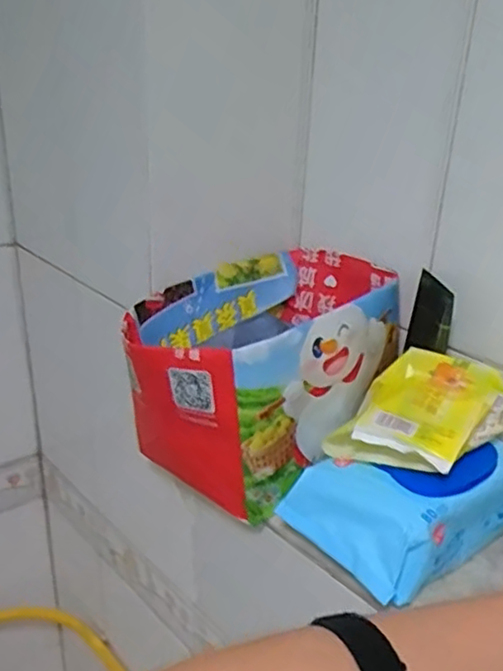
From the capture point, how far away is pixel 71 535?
3.247 ft

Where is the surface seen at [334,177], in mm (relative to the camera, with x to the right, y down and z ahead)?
(81, -152, 645)

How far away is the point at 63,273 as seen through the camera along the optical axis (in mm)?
853

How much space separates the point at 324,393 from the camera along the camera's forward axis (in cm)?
51.9

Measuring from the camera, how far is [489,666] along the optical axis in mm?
299

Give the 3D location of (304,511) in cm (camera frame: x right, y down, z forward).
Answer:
(3.7, 12.2, 45.3)

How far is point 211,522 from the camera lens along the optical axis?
0.633 m

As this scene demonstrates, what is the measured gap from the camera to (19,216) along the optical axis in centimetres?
82.2

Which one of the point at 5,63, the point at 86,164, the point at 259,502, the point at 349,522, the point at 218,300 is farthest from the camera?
the point at 86,164

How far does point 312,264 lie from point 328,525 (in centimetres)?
29.6

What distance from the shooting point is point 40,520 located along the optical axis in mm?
955

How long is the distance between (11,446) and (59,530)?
0.168 m

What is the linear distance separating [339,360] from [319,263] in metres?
0.165

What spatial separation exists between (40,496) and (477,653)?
0.771 metres

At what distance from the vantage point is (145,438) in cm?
57.4

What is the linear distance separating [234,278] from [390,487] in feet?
0.862

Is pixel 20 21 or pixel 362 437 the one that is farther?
pixel 20 21

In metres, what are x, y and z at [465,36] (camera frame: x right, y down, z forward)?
(0.162, -0.226, 0.512)

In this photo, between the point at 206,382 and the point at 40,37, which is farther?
the point at 40,37

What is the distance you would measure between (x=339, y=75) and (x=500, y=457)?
366 millimetres

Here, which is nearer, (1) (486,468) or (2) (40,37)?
(1) (486,468)

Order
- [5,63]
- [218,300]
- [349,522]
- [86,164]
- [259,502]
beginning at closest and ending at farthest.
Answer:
[349,522] → [259,502] → [218,300] → [5,63] → [86,164]

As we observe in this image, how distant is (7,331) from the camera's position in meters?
0.843
